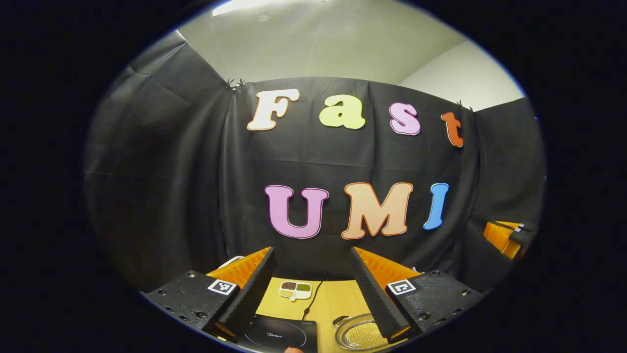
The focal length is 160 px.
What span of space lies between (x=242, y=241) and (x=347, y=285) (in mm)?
637

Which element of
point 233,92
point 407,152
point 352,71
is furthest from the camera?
point 352,71

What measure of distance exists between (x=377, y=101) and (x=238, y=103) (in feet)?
2.978

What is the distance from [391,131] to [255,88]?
3.197ft

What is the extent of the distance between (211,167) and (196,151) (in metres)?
0.148

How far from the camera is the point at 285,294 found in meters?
0.542

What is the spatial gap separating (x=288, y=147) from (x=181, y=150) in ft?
1.733

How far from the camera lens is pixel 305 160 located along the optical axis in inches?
29.37

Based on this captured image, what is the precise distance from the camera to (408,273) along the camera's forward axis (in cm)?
8.2

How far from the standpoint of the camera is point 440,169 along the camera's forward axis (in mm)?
695

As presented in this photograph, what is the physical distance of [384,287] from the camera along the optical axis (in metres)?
0.073

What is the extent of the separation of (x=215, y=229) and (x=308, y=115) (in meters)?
0.859

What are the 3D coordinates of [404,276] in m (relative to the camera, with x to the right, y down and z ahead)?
(0.068, 0.082, 0.080)

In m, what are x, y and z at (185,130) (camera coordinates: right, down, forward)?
(-0.596, -0.260, 0.522)

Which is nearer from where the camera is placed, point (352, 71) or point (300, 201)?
point (300, 201)

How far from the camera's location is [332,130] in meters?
0.762

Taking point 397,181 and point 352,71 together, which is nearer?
point 397,181

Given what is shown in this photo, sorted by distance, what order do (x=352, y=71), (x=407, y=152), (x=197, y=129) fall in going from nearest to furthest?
1. (x=197, y=129)
2. (x=407, y=152)
3. (x=352, y=71)

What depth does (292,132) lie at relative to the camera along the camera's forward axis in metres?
0.773

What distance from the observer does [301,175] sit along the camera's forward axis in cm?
73.8

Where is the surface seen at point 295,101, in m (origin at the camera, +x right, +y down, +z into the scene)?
(-0.106, -0.522, 0.821)

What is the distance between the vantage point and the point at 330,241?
0.709 metres

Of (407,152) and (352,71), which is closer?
(407,152)
